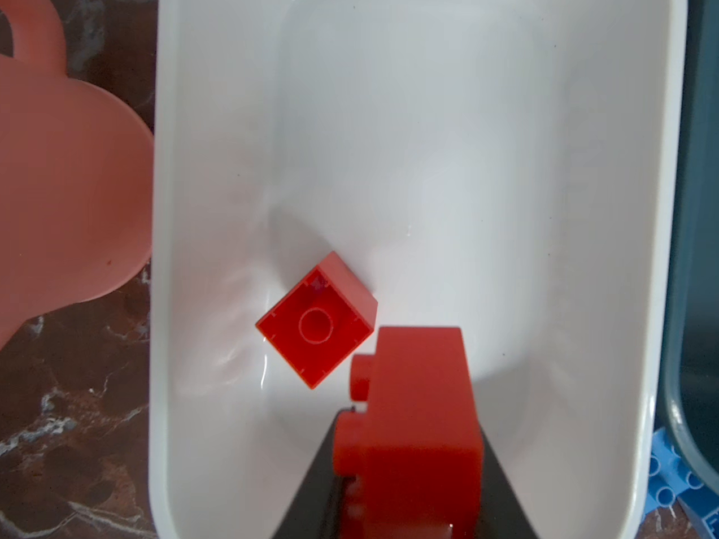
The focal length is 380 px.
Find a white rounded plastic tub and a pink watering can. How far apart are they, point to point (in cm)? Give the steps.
White rounded plastic tub: pixel (421, 74), depth: about 17.8 cm
Pink watering can: pixel (10, 156), depth: about 10.4 cm
Gap in the image plane: about 12.5 cm
Depth gap = 17.8 - 10.4 = 7.4 cm
Distance = sqrt(gap in the image plane^2 + depth gap^2) = sqrt(12.5^2 + 7.4^2) = 14.5 cm
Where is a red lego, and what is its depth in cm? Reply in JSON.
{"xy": [409, 446], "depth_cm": 5.7}
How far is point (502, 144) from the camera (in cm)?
18.1
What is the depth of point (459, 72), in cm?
17.9
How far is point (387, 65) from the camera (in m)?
0.18
